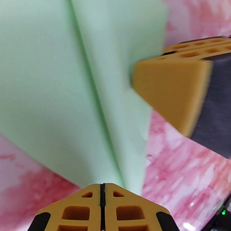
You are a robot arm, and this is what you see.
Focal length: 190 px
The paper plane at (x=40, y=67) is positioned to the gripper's left.
